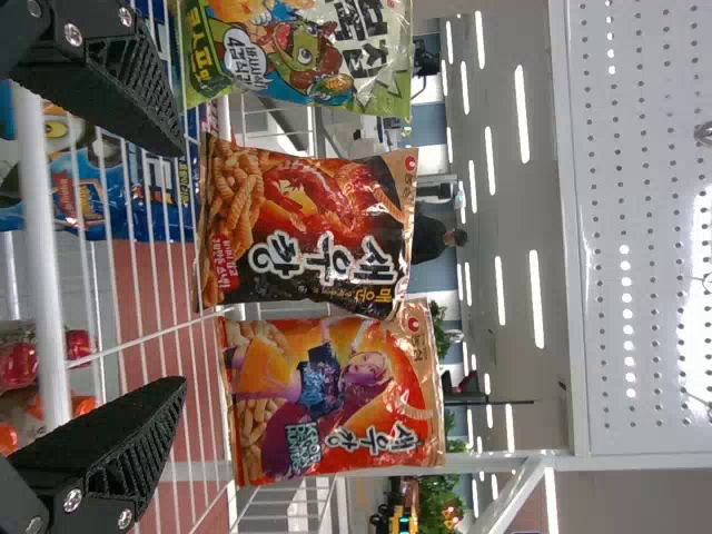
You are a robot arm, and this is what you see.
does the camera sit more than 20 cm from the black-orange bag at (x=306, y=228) Yes.
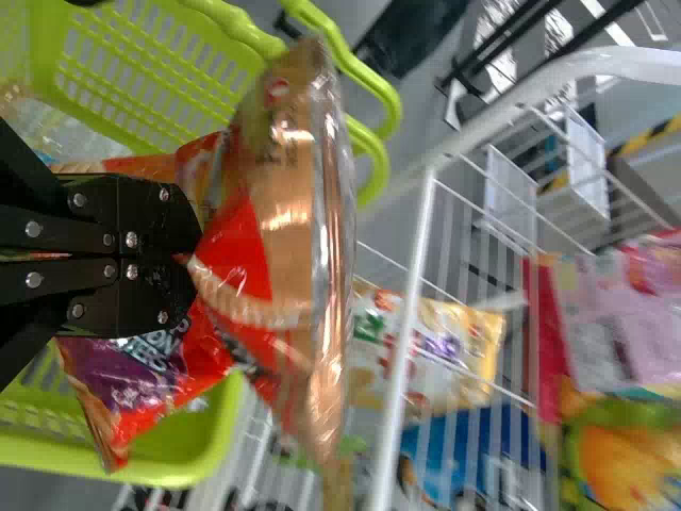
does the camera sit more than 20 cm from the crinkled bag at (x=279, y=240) No.
